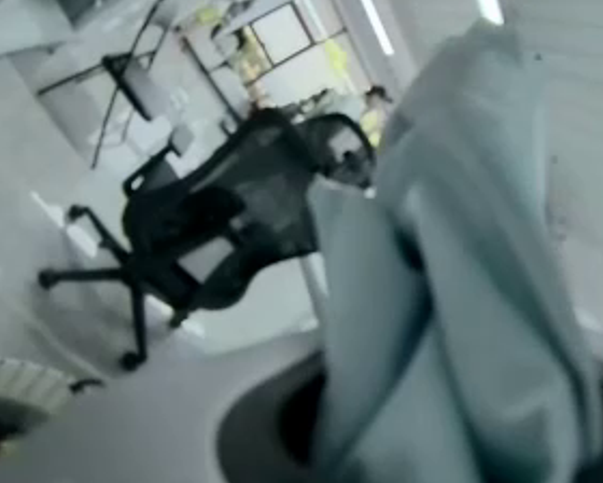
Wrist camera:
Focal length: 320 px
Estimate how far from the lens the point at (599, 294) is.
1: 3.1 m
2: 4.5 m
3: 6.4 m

1: 3.1 m

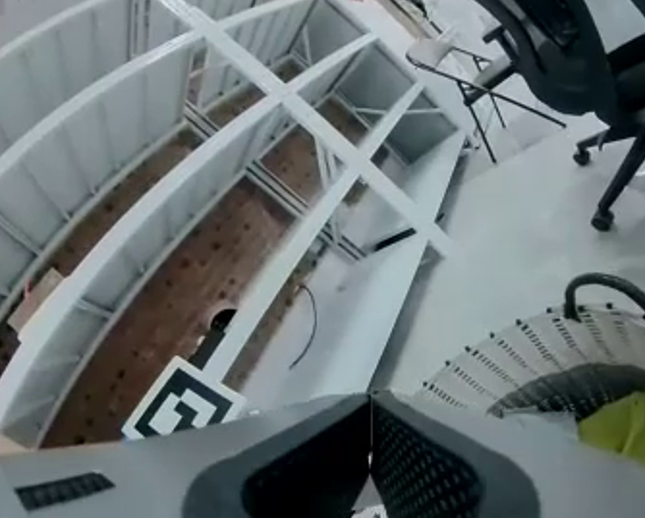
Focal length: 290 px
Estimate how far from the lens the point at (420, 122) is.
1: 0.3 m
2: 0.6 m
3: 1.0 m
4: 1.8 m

4: 1.8 m

